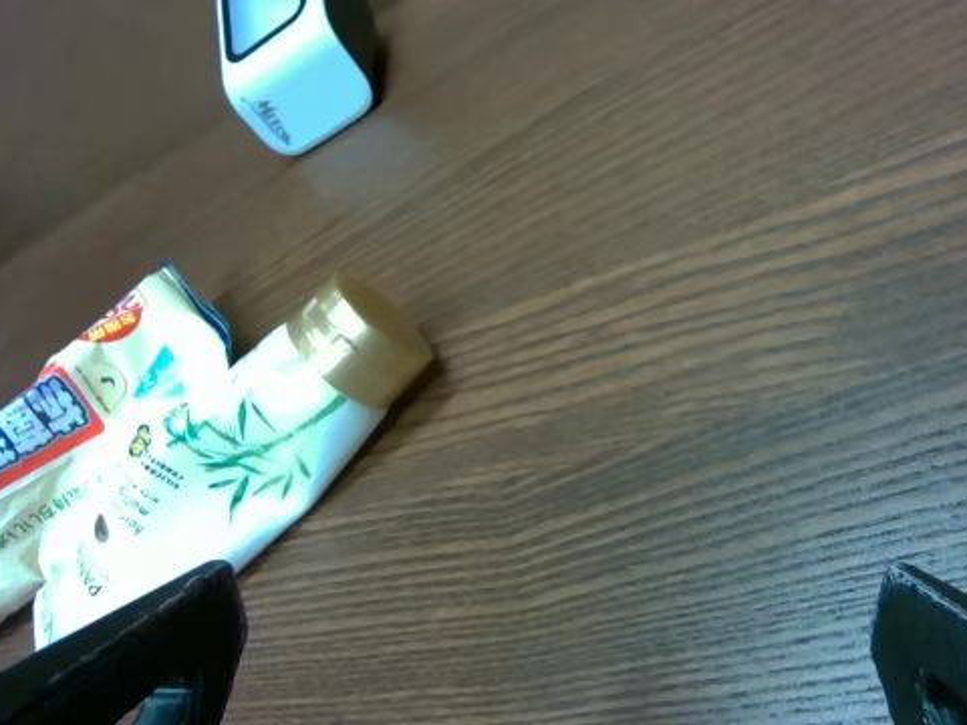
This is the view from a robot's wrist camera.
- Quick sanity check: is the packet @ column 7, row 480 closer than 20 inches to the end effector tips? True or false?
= true
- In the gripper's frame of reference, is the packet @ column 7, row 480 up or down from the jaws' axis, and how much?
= down: 4.0 inches
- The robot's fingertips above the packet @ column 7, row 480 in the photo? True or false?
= false
